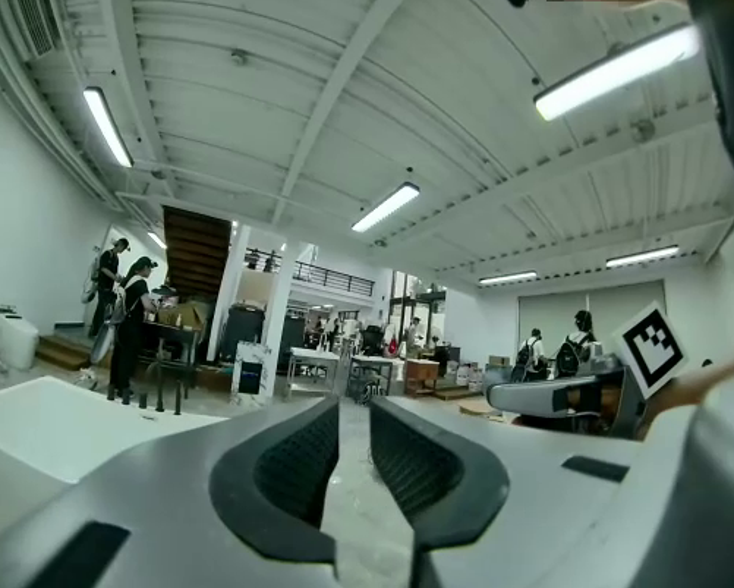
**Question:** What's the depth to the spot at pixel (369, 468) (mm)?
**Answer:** Looks like 1683 mm.

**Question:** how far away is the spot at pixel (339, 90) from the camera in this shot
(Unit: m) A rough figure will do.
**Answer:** 1.21 m.

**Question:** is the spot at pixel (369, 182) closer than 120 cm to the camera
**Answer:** No

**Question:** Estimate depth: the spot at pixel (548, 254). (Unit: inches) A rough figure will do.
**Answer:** Around 123 in.

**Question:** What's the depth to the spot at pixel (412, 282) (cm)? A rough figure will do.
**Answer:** Its depth is about 560 cm.

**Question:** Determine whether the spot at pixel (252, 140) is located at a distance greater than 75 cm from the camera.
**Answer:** Yes

